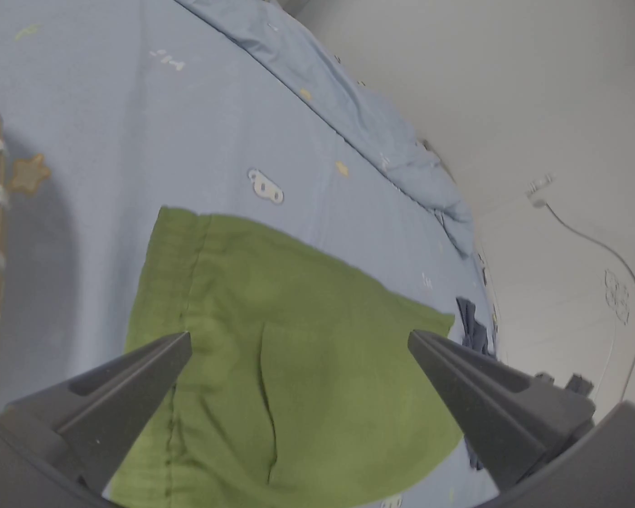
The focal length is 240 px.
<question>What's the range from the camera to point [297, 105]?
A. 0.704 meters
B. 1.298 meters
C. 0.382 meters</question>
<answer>C. 0.382 meters</answer>
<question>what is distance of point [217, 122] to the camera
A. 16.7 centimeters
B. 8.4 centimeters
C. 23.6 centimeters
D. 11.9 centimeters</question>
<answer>C. 23.6 centimeters</answer>
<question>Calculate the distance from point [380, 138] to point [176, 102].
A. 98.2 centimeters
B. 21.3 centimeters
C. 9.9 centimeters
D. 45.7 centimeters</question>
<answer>D. 45.7 centimeters</answer>
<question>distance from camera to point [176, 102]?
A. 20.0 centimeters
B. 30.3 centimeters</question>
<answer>A. 20.0 centimeters</answer>
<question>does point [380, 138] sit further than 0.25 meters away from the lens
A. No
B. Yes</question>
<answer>B. Yes</answer>
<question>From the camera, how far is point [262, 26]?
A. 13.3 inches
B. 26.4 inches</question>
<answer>A. 13.3 inches</answer>
